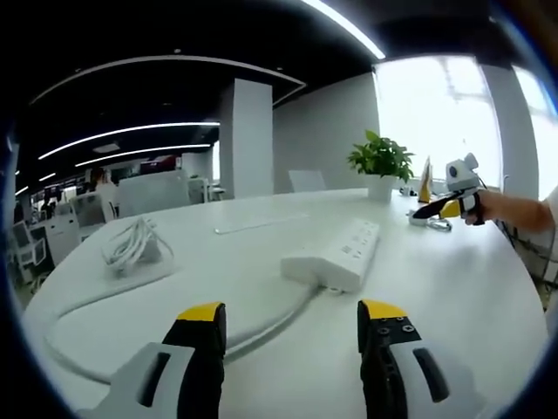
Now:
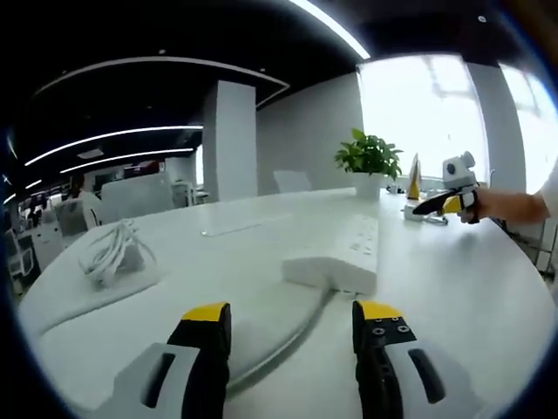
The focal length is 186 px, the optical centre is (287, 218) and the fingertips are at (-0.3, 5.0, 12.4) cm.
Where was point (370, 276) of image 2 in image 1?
[355, 277]
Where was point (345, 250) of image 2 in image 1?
[336, 252]
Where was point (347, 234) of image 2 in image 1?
[342, 237]
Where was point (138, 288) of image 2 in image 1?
[155, 278]
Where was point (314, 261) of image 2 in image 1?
[306, 261]
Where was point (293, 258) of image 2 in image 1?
[289, 257]
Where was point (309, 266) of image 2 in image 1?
[302, 265]
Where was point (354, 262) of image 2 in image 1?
[342, 264]
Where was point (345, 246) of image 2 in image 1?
[337, 249]
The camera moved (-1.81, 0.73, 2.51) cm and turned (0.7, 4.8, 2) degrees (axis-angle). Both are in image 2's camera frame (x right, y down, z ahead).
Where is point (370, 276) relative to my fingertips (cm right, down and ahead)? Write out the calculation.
Same point in image 1: (355, 277)
Lens distortion: too large to triangulate
Depth ≈ 14.1 cm
Right of the camera ≈ 7.1 cm
Down from the camera ≈ 4.9 cm
Offset = (right, down, depth) - fingertips = (7.1, 4.9, 14.1) - (-0.3, 5.0, 12.4) = (7.4, -0.1, 1.7) cm
Is that point where the fingertips would close? no
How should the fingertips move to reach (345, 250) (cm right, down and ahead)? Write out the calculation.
Same point in image 1: (336, 252)
Lens distortion: small
With the camera's turn undone = (336, 252) rotated by (-0.7, -4.8, -2) degrees = (321, 252)
Parallax in x = 321 - 345 = -24 px
Pixels from centre = 321 - 287 = 34 px
Depth = (focal length · move right - pixels from centre · move ahead) / parallax = (186 · (-1.81) - 34 · 2.51) / (-24) = (-336.66 - 85.34) / (-24) = -422 / (-24) = 17.6 cm
Right of the camera ≈ 5.8 cm
Down from the camera ≈ 3.1 cm
Offset = (right, down, depth) - fingertips = (5.8, 3.1, 17.6) - (-0.3, 5.0, 12.4) = (6.1, -1.9, 5.2) cm
Is that point where the fingertips would close? no
